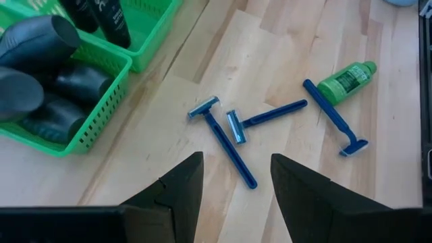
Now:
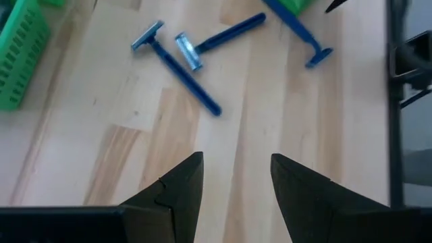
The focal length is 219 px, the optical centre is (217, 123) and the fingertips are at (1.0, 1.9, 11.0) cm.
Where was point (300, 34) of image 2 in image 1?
[336, 123]
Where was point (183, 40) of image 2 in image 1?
[233, 116]
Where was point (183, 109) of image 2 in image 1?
[222, 176]
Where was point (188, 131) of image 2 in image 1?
[224, 198]
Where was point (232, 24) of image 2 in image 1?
[277, 106]
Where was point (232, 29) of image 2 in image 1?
[276, 110]
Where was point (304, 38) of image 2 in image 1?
[340, 127]
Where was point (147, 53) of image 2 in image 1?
[200, 122]
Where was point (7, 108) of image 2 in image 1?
[82, 153]
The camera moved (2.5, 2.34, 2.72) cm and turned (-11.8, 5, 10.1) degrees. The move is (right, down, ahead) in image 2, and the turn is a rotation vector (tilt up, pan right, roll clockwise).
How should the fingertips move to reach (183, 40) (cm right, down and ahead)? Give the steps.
In image 1: (233, 116)
Lens distortion: small
With the camera's turn undone = (233, 116) rotated by (11.8, -5, -10.1) degrees = (209, 69)
Disparity in y = 69 − 40 = 29 px
Pixels from centre = 69 − 123 = -54 px
Depth = (focal length × move down − pixels from centre × move ahead) / disparity = (219 × 2.34 − (-54) × 2.72) / 29 = (512.46 − (-146.88)) / 29 = 659.34 / 29 = 22.7 cm
Right of the camera = (x − centre x) × depth / focal length = (183 − 217) × 22.7 / 219 = -3.5 cm
Down from the camera = (y − centre y) × depth / focal length = (40 − 123) × 22.7 / 219 = -8.6 cm
From the fingertips = (right, down, depth) − fingertips = (-3.5, -8.6, 22.7) − (1.0, 1.9, 11.0) = (-4.5, -10.5, 11.7) cm
Between the fingers? no
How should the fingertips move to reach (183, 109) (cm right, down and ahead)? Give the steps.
In image 1: (222, 176)
Lens distortion: small
With the camera's turn undone = (222, 176) rotated by (11.8, -5, -10.1) degrees = (208, 130)
Disparity in x = 208 − 183 = 25 px
Pixels from centre = 208 − 217 = -9 px
Depth = (focal length × move right − pixels from centre × move ahead) / disparity = (219 × 2.5 − (-9) × 2.72) / 25 = (547.5 − (-24.48)) / 25 = 571.98 / 25 = 22.9 cm
Right of the camera = (x − centre x) × depth / focal length = (183 − 217) × 22.9 / 219 = -3.6 cm
Down from the camera = (y − centre y) × depth / focal length = (109 − 123) × 22.9 / 219 = -1.5 cm
From the fingertips = (right, down, depth) − fingertips = (-3.6, -1.5, 22.9) − (1.0, 1.9, 11.0) = (-4.6, -3.4, 11.9) cm
Between the fingers? no
